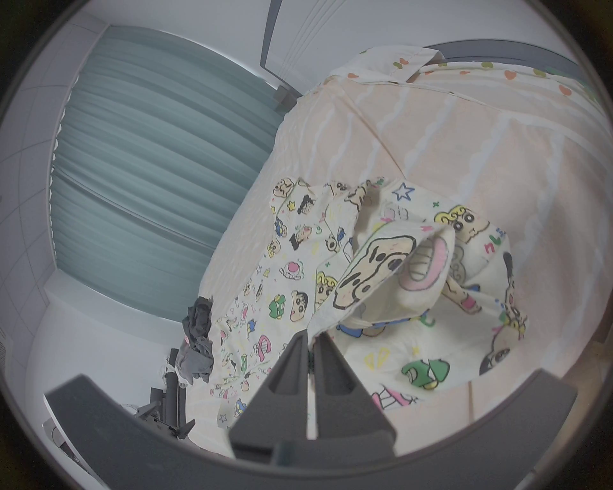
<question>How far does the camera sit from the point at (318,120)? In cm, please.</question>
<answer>31.1</answer>
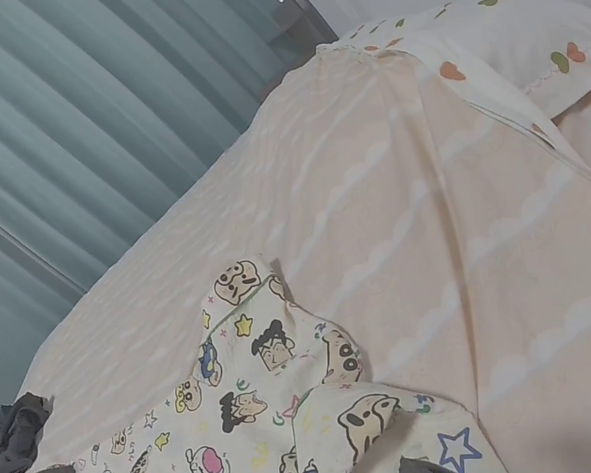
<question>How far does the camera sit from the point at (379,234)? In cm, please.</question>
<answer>29.1</answer>
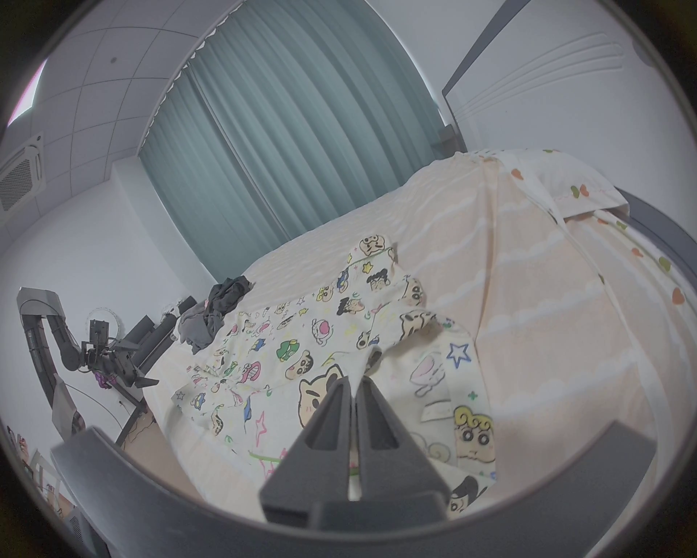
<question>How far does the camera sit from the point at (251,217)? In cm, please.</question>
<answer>180.3</answer>
